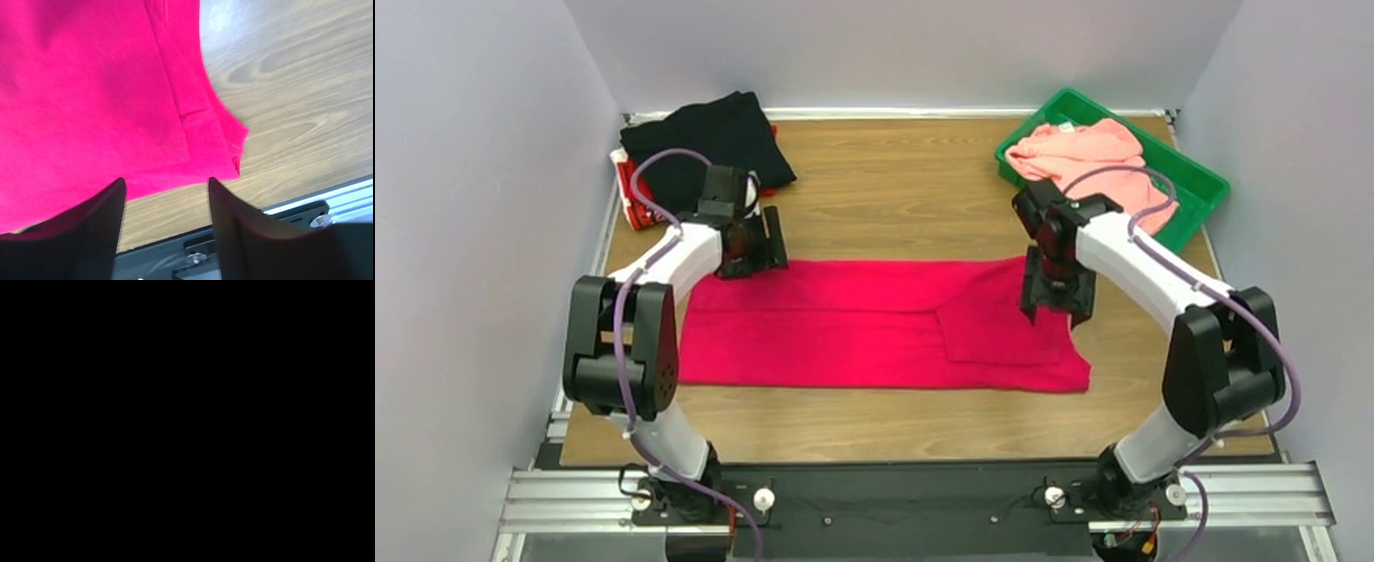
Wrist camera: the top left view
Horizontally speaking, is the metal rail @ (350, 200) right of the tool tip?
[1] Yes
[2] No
[1] Yes

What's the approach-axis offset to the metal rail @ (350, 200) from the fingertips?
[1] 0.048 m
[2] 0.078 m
[2] 0.078 m

